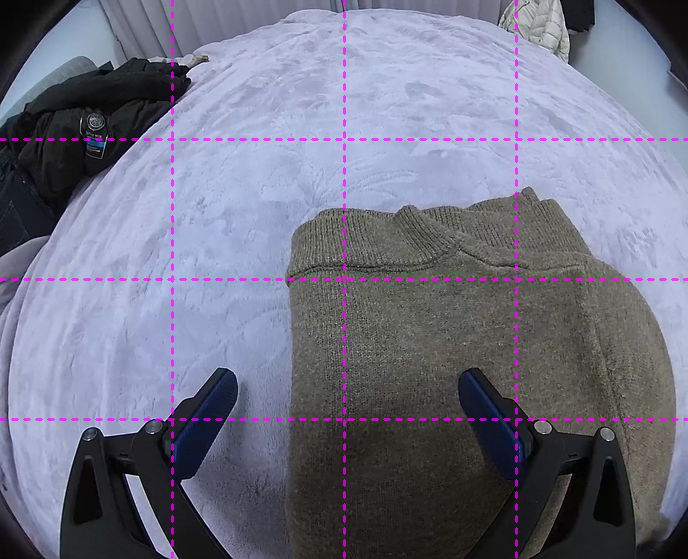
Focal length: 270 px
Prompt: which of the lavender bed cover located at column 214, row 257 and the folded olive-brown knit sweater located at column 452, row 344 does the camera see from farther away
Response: The lavender bed cover.

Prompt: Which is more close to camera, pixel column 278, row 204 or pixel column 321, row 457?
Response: Pixel column 321, row 457.

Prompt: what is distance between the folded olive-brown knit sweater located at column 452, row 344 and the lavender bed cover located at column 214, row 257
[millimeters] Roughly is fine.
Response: 146 mm.

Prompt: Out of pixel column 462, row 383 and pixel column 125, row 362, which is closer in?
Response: Pixel column 462, row 383.

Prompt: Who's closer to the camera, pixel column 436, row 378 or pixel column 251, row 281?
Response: Pixel column 436, row 378.

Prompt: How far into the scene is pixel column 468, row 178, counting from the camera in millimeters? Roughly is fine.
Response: 160 mm.

